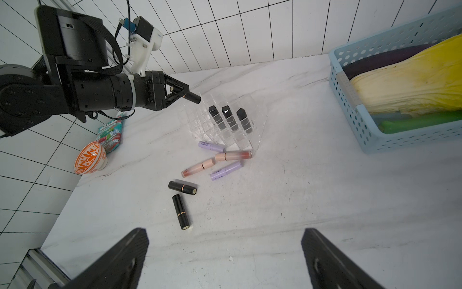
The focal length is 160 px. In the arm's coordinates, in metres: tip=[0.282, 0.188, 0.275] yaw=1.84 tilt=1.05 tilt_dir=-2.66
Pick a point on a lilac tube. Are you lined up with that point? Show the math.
Lilac tube: at (234, 166)
Spot straight below the gripper: (272, 246)
Gap right in the picture: about -0.065 m
Gap up in the picture: about 0.155 m
Picture right, in the arm's axes = (cos(yaw), sin(yaw)) = (cos(1.84), sin(1.84)) = (-0.266, 0.964)
Picture up, in the arm's axes = (-sin(yaw), cos(yaw)) = (-0.964, -0.266)
Move = gap right * picture right + gap up * picture up = -0.065 * (-0.266, 0.964) + 0.155 * (-0.964, -0.266) = (-0.132, -0.104) m
Goal = tip + move = (0.282, 0.188) + (-0.132, -0.104) = (0.150, 0.084) m
Length of the move = sqrt((-0.132)^2 + (-0.104)^2) = 0.168 m
Lined up (within 0.02 m)? 0.168 >= 0.02, so no
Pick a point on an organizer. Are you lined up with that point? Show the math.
Organizer: at (228, 130)
Spot straight below the gripper: (272, 246)
Gap right in the picture: about -0.081 m
Gap up in the picture: about 0.256 m
Picture right, in the arm's axes = (cos(yaw), sin(yaw)) = (cos(1.84), sin(1.84)) = (-0.266, 0.964)
Picture up, in the arm's axes = (-sin(yaw), cos(yaw)) = (-0.964, -0.266)
Move = gap right * picture right + gap up * picture up = -0.081 * (-0.266, 0.964) + 0.256 * (-0.964, -0.266) = (-0.225, -0.146) m
Goal = tip + move = (0.282, 0.188) + (-0.225, -0.146) = (0.057, 0.042) m
Length of the move = sqrt((-0.225)^2 + (-0.146)^2) = 0.268 m
Lined up (within 0.02 m)? 0.268 >= 0.02, so no
